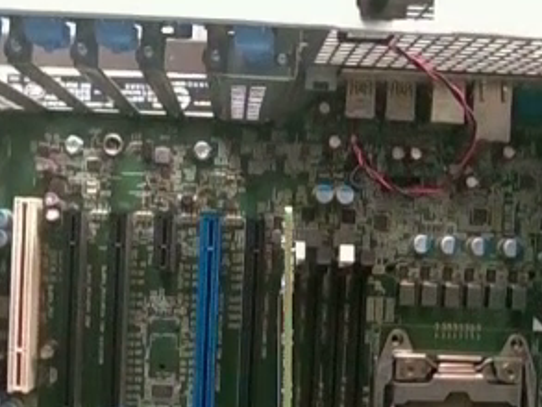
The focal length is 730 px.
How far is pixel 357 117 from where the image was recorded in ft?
1.067

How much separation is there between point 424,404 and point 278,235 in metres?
0.103

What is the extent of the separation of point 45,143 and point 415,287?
181 mm

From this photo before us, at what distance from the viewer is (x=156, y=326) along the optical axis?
1.090ft

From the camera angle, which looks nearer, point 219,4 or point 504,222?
point 219,4

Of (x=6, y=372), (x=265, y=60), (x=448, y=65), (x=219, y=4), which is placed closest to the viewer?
(x=219, y=4)

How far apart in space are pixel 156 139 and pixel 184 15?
0.508 feet

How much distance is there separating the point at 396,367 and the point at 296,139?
0.373 ft

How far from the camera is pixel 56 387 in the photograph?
1.074 ft

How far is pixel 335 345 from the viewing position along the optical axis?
1.093ft

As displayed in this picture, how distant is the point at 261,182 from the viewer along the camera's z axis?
337 mm

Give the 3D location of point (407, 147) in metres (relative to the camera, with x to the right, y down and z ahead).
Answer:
(0.063, -0.026, 0.339)

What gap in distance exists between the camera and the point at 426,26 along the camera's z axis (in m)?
0.189

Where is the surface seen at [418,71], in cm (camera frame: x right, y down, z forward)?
(6.1, -5.4, 30.5)

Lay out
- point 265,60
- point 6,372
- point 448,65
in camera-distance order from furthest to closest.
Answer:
point 6,372 > point 448,65 > point 265,60

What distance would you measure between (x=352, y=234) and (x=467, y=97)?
7.8 cm

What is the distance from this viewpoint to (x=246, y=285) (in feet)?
1.070

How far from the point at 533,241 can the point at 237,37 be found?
193mm

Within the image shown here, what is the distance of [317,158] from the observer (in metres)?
0.338

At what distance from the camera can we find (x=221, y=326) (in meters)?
0.333

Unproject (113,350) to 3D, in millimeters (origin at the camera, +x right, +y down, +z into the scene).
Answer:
(-71, 66, 324)

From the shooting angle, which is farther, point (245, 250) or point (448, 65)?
point (245, 250)

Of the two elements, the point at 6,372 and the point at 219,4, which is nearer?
the point at 219,4
